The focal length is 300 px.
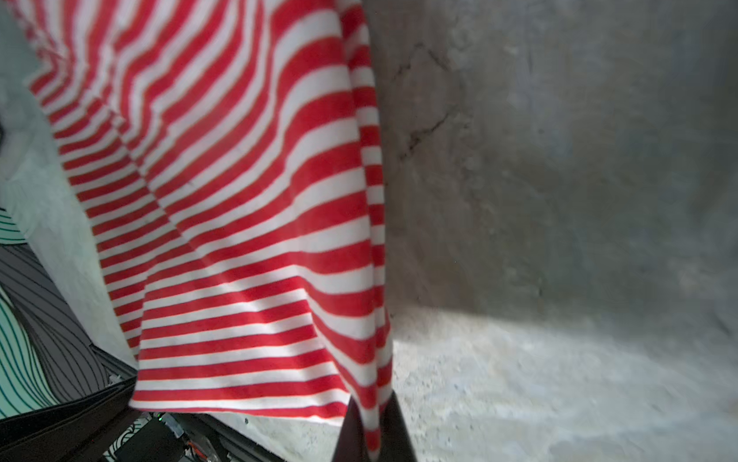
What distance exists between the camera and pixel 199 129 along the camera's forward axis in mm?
109

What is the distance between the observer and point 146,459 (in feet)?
1.142

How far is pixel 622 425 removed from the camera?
0.309 ft

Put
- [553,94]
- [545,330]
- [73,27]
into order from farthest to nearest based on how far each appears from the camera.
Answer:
1. [73,27]
2. [545,330]
3. [553,94]

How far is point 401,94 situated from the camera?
8.8 centimetres

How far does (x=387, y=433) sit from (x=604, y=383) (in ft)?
0.229

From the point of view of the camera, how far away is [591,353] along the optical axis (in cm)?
9.0

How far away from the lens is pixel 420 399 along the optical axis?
13.5 centimetres

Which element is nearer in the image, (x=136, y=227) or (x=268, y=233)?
(x=268, y=233)

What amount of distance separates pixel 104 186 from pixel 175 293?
70 mm

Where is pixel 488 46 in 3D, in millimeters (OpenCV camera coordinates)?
(29, -42, 73)

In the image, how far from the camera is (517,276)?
3.61 inches

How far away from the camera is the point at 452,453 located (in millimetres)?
139

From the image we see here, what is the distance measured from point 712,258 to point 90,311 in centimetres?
61.4

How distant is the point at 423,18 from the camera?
78 millimetres

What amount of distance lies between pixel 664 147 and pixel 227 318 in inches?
6.36

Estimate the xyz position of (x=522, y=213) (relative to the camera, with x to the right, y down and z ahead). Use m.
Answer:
(0.043, -0.005, 0.084)

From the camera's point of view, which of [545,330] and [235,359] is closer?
[545,330]

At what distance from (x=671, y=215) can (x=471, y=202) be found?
0.145 feet

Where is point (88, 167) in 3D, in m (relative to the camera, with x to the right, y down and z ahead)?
(-0.154, -0.033, 0.161)

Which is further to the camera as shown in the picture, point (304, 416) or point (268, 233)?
point (304, 416)

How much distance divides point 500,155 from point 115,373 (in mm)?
722

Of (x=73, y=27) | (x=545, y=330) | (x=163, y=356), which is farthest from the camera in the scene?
(x=163, y=356)
